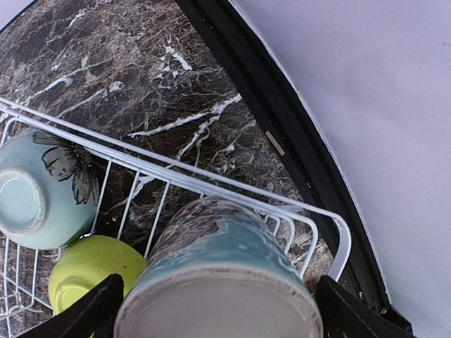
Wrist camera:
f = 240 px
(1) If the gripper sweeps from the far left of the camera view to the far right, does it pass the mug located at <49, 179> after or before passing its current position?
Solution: Before
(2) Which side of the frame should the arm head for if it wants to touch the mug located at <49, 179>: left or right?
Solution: Left
